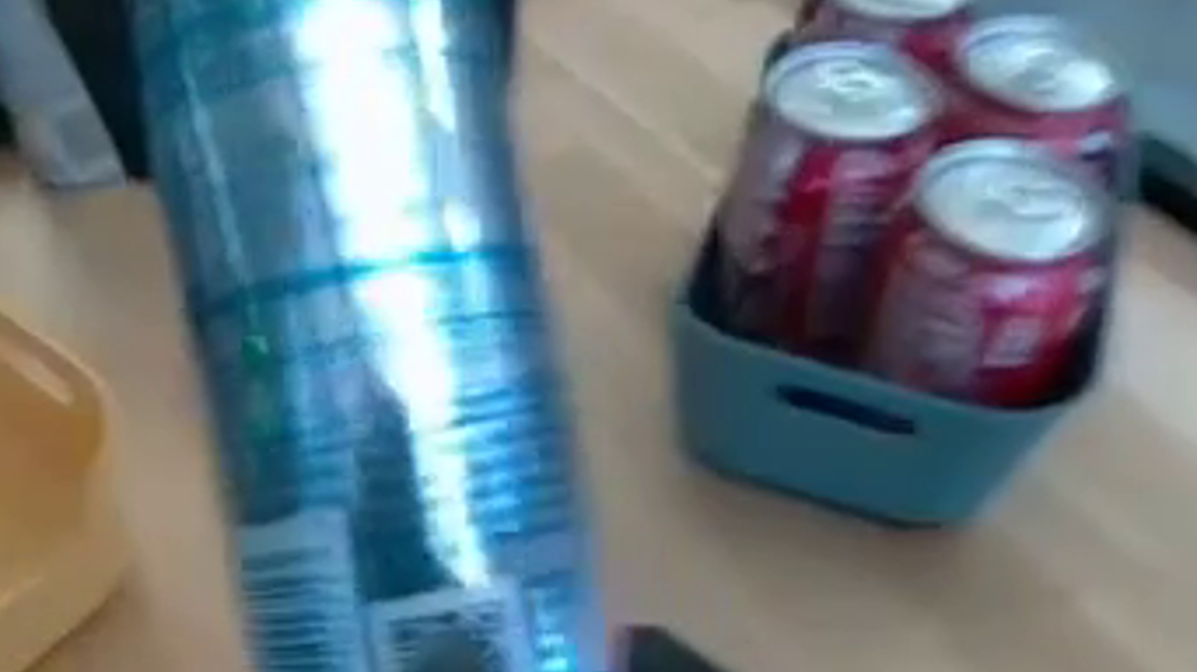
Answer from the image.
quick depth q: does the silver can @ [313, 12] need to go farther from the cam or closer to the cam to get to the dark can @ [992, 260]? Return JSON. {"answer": "farther"}
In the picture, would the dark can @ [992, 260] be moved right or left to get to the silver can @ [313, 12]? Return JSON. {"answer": "left"}
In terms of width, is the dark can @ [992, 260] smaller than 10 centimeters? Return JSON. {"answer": true}
